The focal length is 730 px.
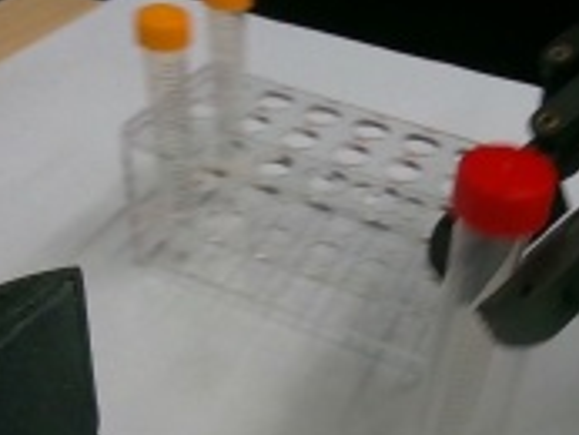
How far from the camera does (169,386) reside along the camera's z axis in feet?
0.98

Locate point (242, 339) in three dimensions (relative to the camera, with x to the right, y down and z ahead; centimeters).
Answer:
(-2.0, 5.4, 32.0)

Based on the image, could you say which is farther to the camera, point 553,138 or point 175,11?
point 175,11

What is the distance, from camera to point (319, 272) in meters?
0.31

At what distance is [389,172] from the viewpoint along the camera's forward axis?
1.020ft

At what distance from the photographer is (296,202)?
294 mm

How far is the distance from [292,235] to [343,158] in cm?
4.1

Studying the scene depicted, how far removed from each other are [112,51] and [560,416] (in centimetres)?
38.7

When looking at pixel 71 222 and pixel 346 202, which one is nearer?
pixel 346 202

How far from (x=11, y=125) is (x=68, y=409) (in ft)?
1.29

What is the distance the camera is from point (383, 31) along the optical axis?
111.9 cm

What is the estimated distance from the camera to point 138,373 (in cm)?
30.4

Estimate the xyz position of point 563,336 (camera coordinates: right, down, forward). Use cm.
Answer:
(12.9, 5.6, 32.7)

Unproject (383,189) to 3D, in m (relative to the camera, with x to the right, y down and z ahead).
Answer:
(0.039, -0.011, 0.298)

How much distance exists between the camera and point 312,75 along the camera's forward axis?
51.7cm

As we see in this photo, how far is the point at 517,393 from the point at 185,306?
15.2cm

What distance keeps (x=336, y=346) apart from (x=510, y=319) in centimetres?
16.6

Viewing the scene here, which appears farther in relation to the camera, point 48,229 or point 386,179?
point 48,229

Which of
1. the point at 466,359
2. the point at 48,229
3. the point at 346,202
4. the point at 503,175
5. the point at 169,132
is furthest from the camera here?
the point at 48,229

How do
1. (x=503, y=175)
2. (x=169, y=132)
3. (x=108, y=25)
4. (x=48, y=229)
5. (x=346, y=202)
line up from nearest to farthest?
1. (x=503, y=175)
2. (x=346, y=202)
3. (x=169, y=132)
4. (x=48, y=229)
5. (x=108, y=25)

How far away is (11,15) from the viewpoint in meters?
0.61

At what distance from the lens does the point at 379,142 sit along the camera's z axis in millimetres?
324
